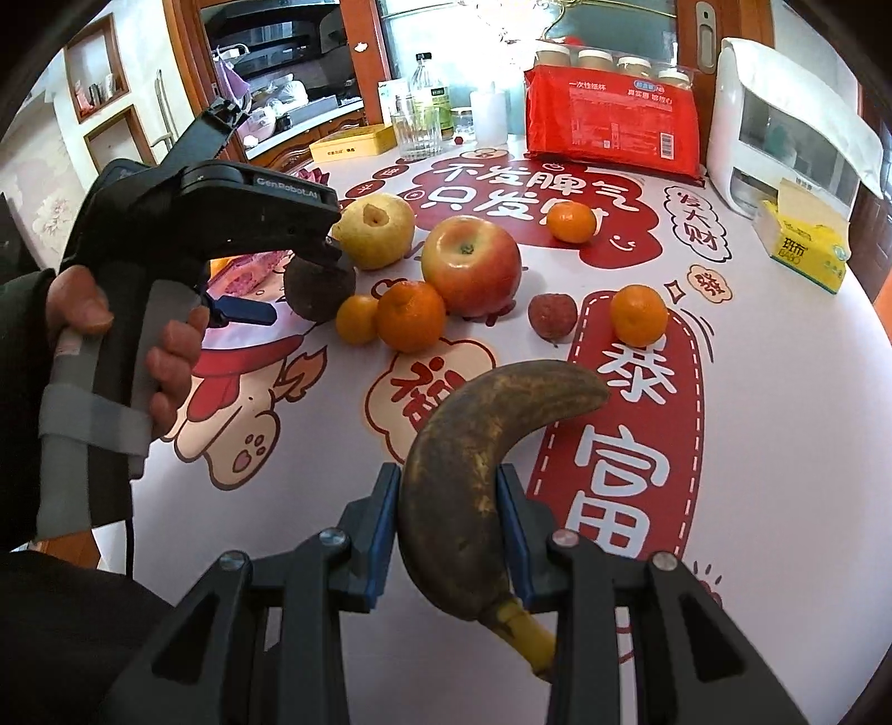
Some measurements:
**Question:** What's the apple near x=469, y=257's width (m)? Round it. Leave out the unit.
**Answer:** 0.07

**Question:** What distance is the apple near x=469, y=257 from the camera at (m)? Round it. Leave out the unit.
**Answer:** 0.20

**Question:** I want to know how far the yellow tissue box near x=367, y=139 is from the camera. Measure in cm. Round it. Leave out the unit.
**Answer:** 52

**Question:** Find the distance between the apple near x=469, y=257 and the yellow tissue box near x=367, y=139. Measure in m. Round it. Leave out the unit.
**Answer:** 0.53

